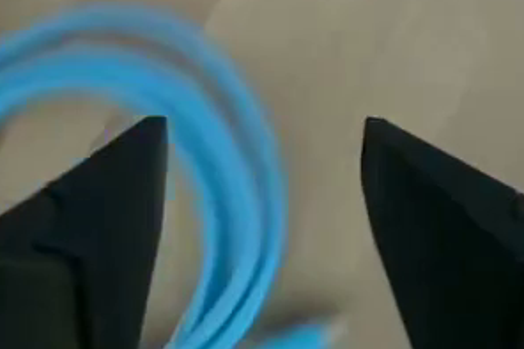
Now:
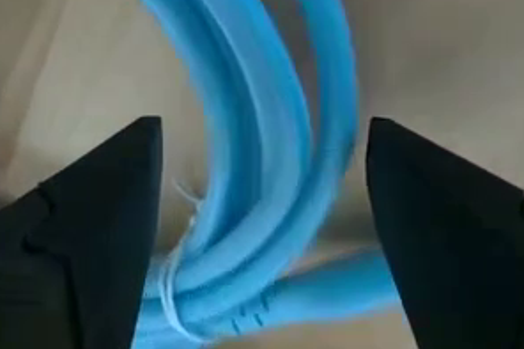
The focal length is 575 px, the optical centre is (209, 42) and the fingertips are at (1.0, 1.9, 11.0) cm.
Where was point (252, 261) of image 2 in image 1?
[224, 328]
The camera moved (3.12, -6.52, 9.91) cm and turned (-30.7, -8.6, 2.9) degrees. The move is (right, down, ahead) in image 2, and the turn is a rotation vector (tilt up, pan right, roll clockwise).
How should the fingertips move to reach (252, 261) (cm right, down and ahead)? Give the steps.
Same point in image 1: (224, 328)
Lens distortion: small
Without the rotation = (224, 328) rotated by (30.7, 8.6, -2.9) degrees = (313, -3)
Shift in y = -3 - 261 = -264 px
Pixels from centre = -3 - 42 = -45 px
Depth = (focal length * move down - pixels from centre * move ahead) / shift = (575 * (-6.52) - (-45) * 9.91) / (-264) = (-3749 - (-445.95)) / (-264) = -3303.05 / (-264) = 12.5 cm
Right of the camera = (x - centre x) * depth / focal length = (252 - 209) * 12.5 / 575 = 0.9 cm
Down from the camera = (y - centre y) * depth / focal length = (261 - 42) * 12.5 / 575 = 4.8 cm
From the fingertips = (right, down, depth) - fingertips = (0.9, 4.8, 12.5) - (1.0, 1.9, 11.0) = (-0.1, 2.9, 1.5) cm
Between the fingers? no
